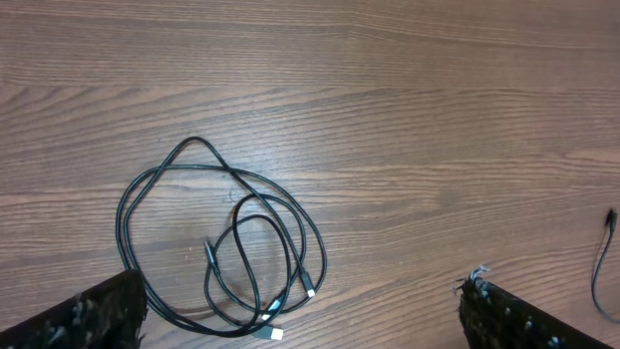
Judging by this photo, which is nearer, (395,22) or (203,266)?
(203,266)

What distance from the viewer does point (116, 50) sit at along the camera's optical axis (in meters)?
0.40

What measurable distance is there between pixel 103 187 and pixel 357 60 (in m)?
0.38

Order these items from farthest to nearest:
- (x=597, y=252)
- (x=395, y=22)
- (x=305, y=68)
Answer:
(x=597, y=252)
(x=395, y=22)
(x=305, y=68)

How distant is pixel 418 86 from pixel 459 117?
0.09m

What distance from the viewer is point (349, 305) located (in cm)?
43.4

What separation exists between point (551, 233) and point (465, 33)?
1.228 ft

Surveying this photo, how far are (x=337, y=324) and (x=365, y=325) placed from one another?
0.04 meters

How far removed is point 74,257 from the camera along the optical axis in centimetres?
35.5

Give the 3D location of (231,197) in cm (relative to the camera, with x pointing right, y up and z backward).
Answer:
(-10.0, -3.0, -41.2)

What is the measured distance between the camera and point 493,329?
3.16 inches

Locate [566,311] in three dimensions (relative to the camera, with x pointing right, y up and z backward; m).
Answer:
(0.427, -0.228, -0.535)

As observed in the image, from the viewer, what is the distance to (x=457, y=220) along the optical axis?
500 mm

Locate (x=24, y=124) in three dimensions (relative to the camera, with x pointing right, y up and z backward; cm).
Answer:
(-32.2, 5.7, -36.0)

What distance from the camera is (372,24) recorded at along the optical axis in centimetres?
50.9

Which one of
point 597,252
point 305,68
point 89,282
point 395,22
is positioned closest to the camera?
point 89,282

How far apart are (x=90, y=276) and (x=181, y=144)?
7.10 inches

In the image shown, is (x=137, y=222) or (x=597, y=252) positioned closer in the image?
(x=137, y=222)

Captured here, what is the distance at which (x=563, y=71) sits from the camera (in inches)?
24.22

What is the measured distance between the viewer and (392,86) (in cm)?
50.3

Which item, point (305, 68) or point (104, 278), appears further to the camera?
point (305, 68)

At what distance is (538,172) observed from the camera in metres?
0.56

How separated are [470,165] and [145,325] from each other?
1.677ft
